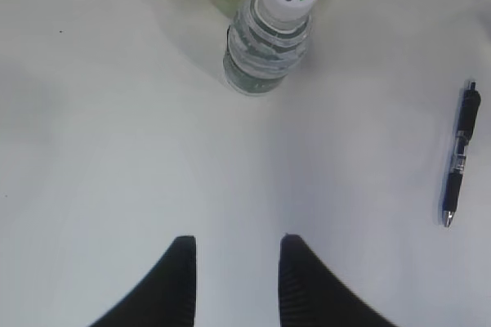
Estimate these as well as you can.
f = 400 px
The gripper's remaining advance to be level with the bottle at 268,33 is 17.1 centimeters.
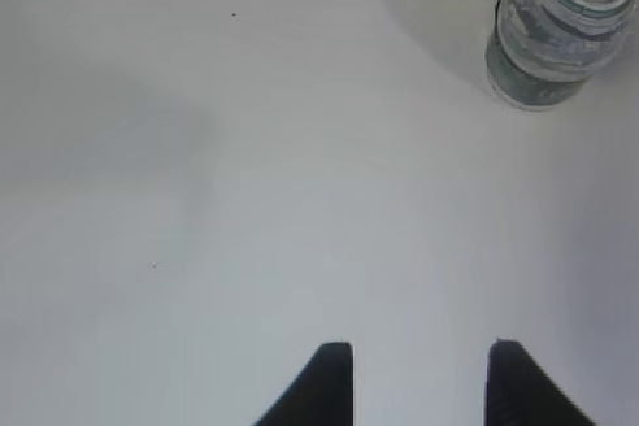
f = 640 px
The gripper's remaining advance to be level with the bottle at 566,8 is 16.5 centimeters.
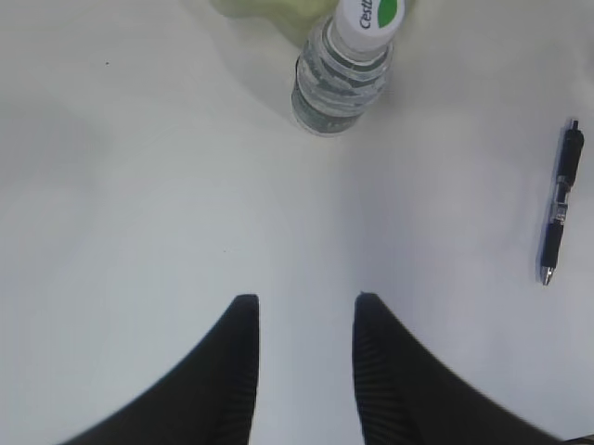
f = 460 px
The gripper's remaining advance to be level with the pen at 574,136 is 30.3 centimeters.
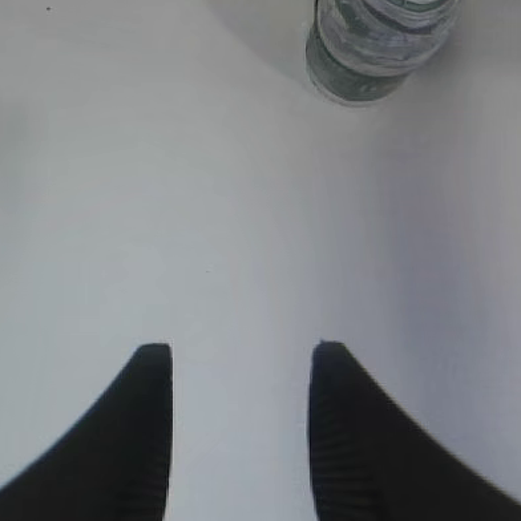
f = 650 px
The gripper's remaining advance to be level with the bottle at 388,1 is 16.6 centimeters.
